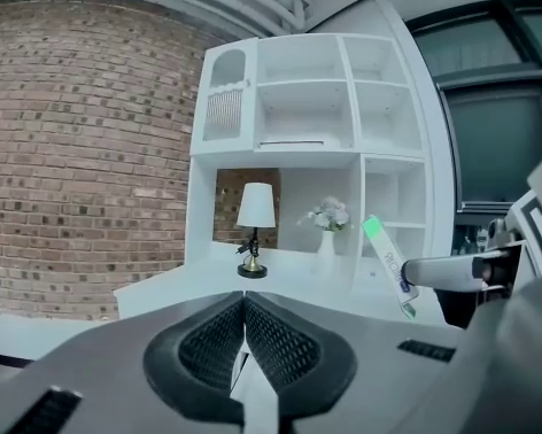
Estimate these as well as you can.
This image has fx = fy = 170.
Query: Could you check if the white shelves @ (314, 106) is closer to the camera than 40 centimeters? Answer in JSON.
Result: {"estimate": false}
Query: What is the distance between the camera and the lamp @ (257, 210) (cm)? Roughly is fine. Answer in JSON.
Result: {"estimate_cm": 66}
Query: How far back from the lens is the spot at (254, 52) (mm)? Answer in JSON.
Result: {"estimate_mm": 624}
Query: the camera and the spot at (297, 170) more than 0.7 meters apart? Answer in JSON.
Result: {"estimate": true}
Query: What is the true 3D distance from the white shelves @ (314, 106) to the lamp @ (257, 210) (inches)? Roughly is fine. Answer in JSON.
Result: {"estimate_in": 24}
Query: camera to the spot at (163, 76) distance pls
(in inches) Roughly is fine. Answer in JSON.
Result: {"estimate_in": 29}
